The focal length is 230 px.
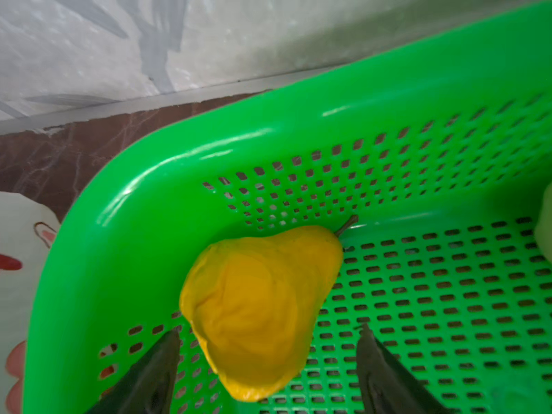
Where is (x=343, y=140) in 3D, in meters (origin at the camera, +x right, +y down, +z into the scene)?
(0.022, -0.021, 0.079)

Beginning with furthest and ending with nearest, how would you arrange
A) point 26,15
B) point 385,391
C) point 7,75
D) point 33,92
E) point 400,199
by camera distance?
1. point 33,92
2. point 7,75
3. point 26,15
4. point 400,199
5. point 385,391

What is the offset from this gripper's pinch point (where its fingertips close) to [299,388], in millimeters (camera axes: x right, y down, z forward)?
(18, 54, 50)

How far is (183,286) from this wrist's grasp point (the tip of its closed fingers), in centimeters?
4.4

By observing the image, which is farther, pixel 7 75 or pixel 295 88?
pixel 7 75

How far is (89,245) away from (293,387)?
0.138 meters

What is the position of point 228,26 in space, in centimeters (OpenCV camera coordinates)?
(-3.4, -12.1, 16.6)

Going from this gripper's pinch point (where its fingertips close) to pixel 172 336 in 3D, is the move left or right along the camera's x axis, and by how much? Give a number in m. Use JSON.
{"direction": "left", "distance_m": 0.036}

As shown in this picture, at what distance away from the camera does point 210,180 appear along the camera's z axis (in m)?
0.088

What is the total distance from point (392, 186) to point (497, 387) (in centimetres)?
11.3

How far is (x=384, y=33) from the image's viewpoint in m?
0.174

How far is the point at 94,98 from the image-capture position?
231mm

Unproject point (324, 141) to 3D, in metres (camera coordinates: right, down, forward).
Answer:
(0.016, -0.020, 0.078)

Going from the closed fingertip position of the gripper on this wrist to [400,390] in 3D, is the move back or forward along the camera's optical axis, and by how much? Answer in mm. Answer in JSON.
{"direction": "back", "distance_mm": 29}

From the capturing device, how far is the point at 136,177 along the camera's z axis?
80 millimetres

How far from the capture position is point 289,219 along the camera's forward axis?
12.7 centimetres

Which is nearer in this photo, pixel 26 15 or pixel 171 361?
pixel 171 361

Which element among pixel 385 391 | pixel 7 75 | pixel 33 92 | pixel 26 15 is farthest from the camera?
pixel 33 92

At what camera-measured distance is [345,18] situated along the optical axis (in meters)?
0.163

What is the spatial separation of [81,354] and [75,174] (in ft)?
0.636

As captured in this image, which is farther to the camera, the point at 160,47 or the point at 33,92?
the point at 33,92

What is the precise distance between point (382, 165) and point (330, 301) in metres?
0.086

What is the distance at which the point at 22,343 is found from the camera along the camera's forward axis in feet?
0.354

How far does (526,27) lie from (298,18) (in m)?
0.134

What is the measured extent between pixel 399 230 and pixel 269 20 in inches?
6.18

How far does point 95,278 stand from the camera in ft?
0.276

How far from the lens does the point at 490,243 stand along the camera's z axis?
13.5 centimetres
